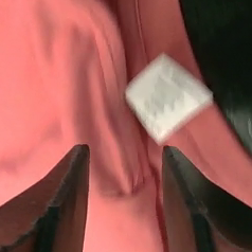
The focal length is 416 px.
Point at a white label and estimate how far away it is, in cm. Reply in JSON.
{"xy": [167, 95], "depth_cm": 16.6}
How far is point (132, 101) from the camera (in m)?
0.171
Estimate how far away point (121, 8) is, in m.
0.165
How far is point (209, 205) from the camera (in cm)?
9.0
